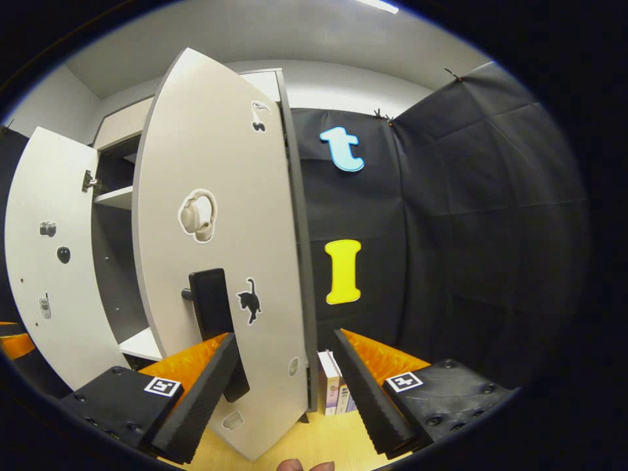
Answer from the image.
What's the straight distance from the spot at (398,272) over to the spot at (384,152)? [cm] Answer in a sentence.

The distance separating the spot at (398,272) and the spot at (384,152) is roughly 69.0 centimetres.

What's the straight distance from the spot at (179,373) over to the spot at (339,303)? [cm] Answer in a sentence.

The distance separating the spot at (179,373) and the spot at (339,303) is roughly 88.1 centimetres.

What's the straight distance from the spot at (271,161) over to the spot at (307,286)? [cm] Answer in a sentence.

The distance separating the spot at (271,161) and the spot at (307,286) is roughly 23.5 centimetres.

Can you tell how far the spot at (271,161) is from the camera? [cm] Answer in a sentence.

The distance between the lens and the spot at (271,161) is 29.7 centimetres.

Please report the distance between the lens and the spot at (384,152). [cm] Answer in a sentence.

From the viewpoint of this photo, the spot at (384,152) is 98.4 centimetres away.

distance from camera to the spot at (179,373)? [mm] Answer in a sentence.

The camera is separated from the spot at (179,373) by 68 millimetres.

